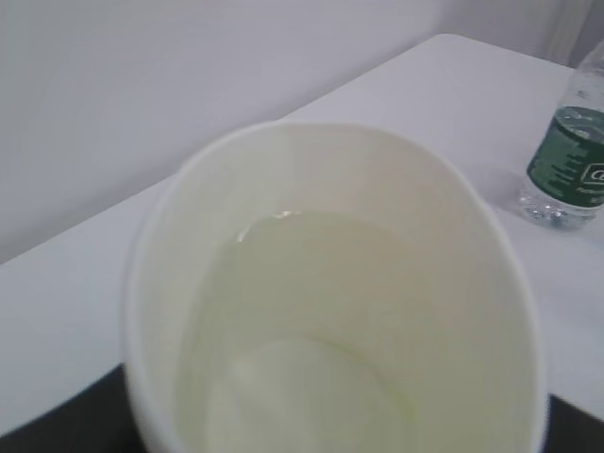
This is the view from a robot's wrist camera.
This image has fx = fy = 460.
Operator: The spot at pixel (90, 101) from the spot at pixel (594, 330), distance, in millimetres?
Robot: 375
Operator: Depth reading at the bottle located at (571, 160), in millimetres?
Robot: 336
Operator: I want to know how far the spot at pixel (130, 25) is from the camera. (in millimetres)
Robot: 336
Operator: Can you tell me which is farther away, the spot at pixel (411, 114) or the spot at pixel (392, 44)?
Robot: spot at pixel (392, 44)
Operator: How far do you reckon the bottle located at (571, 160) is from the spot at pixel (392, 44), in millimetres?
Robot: 360
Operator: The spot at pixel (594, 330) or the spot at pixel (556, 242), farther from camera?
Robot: spot at pixel (556, 242)
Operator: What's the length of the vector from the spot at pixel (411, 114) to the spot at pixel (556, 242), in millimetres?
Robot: 217
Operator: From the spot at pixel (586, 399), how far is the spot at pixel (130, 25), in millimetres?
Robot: 375
